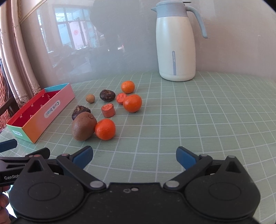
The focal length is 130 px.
[request] When you look at this picture and think about how far things are from the camera, which would you say is nearer, the single white jug at column 175, row 45 or the spot at column 173, row 146?
(A) the spot at column 173, row 146 (B) the single white jug at column 175, row 45
[reply] A
[request] Which is further off, the spot at column 71, row 76 or the kiwi at column 84, row 126?
(A) the spot at column 71, row 76 (B) the kiwi at column 84, row 126
[reply] A
[request] Compute the depth of the spot at column 69, row 132 in camera coordinates.
(A) 139 millimeters (B) 283 millimeters (C) 68 millimeters (D) 578 millimeters
[reply] B
[request] Tell me how far into the scene the spot at column 32, row 88 sits, measured from the camera.
(A) 615 millimeters (B) 360 millimeters
[reply] A
